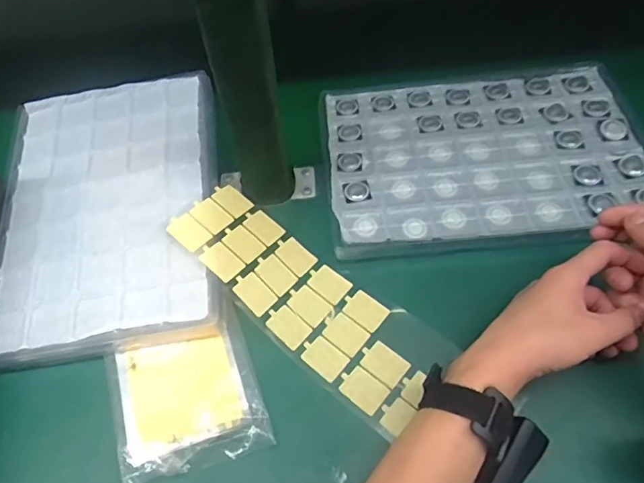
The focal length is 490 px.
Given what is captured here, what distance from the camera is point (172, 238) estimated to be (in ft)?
1.46

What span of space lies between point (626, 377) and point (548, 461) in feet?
0.29

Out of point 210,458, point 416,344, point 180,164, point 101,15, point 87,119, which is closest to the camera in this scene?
point 210,458

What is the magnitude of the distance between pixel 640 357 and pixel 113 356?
430 mm

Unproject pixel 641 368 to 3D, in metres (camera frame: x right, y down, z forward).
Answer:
(0.244, 0.099, 0.392)

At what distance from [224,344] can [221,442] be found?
0.264 ft

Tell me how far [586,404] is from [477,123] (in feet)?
0.97

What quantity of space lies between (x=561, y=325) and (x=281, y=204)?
275 millimetres

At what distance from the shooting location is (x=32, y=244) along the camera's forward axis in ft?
1.51

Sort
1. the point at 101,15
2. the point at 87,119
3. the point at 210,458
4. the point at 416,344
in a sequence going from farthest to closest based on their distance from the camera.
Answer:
the point at 101,15
the point at 87,119
the point at 416,344
the point at 210,458

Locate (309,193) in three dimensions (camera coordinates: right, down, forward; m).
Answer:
(-0.014, -0.048, 0.509)

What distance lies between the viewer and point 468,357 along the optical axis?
13.73 inches

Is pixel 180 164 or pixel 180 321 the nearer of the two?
pixel 180 321

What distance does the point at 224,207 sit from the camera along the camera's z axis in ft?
1.54

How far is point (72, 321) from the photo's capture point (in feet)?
1.37

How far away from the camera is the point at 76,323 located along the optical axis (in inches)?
16.42

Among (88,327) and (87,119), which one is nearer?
(88,327)

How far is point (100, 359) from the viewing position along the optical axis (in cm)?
41.9

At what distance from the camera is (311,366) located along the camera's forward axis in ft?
1.36

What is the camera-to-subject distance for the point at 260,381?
40.4 cm

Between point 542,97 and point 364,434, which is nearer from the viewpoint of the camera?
point 364,434

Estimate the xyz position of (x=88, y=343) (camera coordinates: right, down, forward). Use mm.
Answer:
(-207, 90, 415)

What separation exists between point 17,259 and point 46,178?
0.10m
